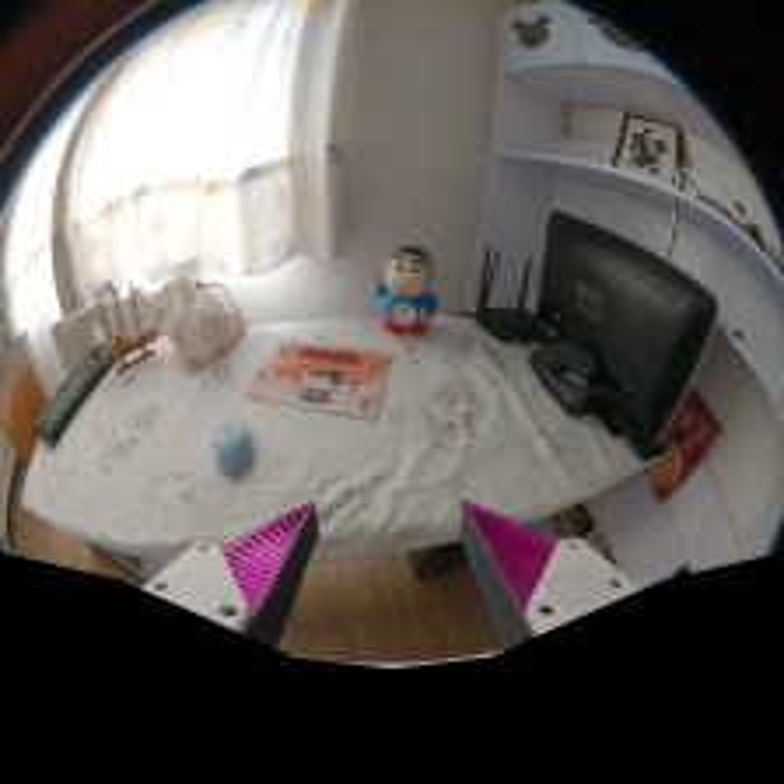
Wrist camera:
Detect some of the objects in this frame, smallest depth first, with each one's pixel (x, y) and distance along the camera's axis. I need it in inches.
- blue cylindrical candle: [232, 446], 15.8 in
- orange placemat: [299, 376], 23.4 in
- cartoon boy figurine: [407, 292], 25.5 in

